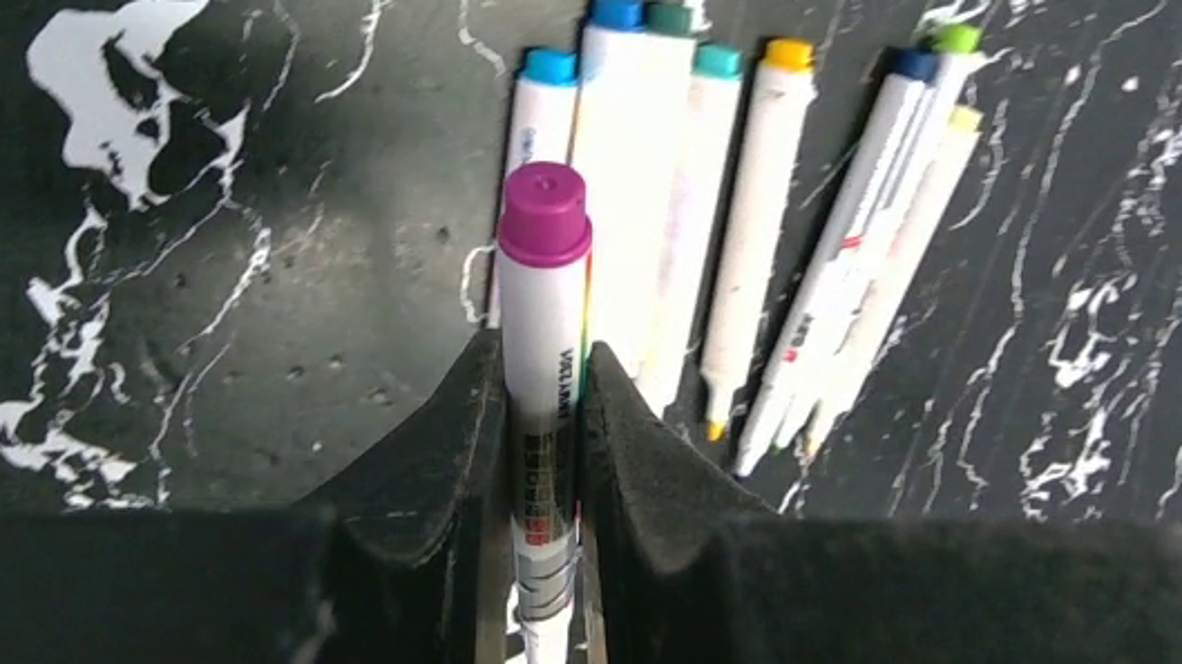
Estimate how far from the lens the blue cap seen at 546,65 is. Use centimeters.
19.0 centimeters.
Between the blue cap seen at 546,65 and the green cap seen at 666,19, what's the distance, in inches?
1.2 inches.
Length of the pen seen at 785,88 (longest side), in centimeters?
11.2 centimeters.
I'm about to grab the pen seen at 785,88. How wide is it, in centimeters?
1.4 centimeters.
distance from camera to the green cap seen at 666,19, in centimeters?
19.9 centimeters.
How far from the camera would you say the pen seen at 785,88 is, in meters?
0.213 meters.
